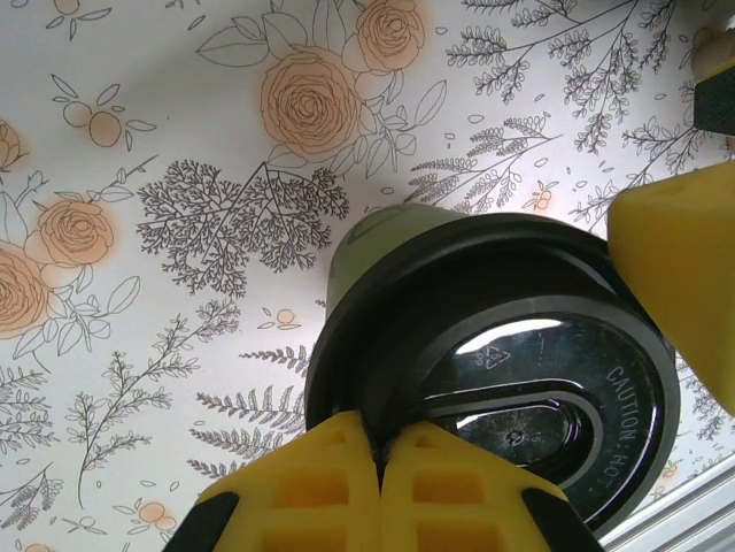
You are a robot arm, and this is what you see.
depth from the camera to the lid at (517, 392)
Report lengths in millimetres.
90 mm
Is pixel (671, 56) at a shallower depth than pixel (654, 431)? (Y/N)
N
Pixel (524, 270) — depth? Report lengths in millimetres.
87 mm
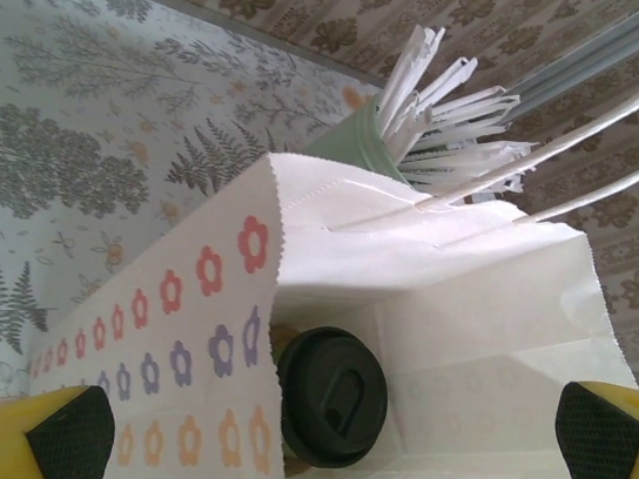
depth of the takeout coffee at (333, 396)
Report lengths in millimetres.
286 mm
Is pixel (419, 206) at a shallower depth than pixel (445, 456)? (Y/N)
Y
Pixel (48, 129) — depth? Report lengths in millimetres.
350 mm
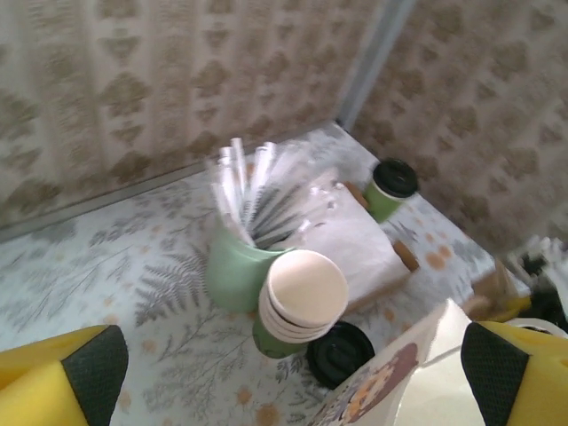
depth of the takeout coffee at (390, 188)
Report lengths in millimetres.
588 mm
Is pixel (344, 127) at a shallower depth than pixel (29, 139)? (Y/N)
N
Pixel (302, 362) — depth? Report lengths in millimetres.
469 mm
